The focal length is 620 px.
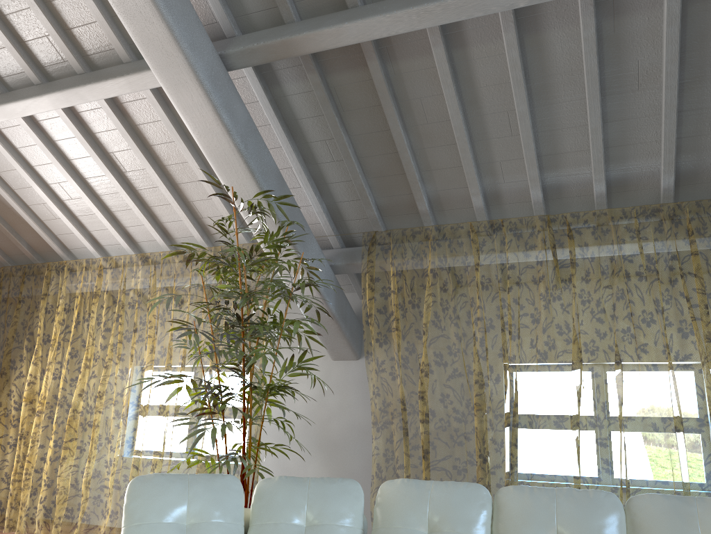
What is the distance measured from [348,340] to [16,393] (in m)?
12.8

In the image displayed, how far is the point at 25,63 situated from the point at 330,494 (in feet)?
12.7

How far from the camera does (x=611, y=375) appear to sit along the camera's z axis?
9.51 m

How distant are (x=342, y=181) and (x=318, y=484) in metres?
2.71

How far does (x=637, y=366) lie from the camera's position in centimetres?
937

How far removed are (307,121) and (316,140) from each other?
6.9 inches

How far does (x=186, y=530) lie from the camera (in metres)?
2.42

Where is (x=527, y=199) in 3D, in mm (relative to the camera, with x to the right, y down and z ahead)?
(1279, -504, 4583)

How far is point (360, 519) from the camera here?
257 cm

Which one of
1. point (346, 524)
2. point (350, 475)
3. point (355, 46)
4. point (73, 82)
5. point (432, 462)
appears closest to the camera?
point (346, 524)

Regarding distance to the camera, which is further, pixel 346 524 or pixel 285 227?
pixel 285 227

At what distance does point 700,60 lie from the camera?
355 centimetres

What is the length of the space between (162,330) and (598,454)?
9.55 meters

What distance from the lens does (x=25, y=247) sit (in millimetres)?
6342

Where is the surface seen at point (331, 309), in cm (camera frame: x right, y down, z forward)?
(-20, 36, 518)

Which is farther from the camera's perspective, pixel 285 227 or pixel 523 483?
pixel 523 483

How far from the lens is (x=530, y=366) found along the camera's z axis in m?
10.2

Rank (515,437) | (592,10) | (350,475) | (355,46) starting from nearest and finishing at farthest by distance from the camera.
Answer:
(592,10) → (355,46) → (350,475) → (515,437)

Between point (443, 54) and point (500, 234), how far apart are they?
24.3ft

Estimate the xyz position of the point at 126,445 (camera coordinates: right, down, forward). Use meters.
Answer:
(-5.05, 3.92, 13.55)

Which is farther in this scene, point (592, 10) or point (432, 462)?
point (432, 462)

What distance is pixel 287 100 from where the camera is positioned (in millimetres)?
4350

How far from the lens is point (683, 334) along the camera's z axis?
9.13 metres
